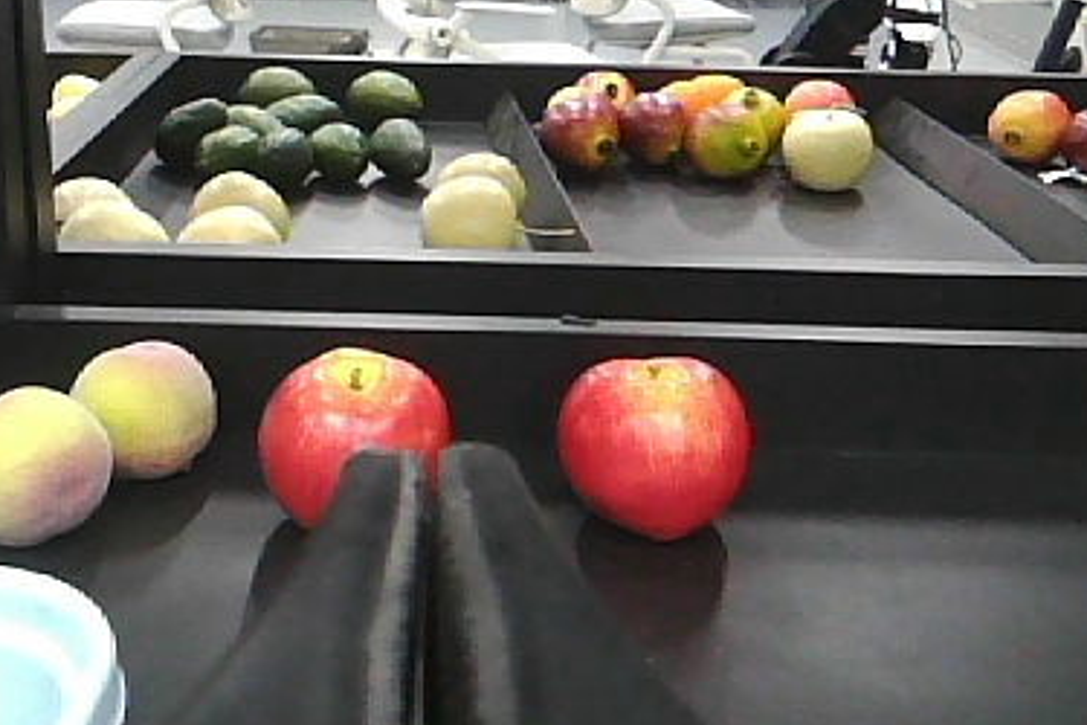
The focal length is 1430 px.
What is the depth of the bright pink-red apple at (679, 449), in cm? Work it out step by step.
Real size ≈ 9.4 cm
Edges: (560, 449), (749, 449)
Apparent size = 749 - 560 = 189 px
Depth = focal length · real size / apparent size = 1430 · 9.4 / 189 = 71.1 cm
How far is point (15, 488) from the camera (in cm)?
67.9
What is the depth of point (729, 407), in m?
0.722
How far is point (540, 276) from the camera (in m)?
0.924
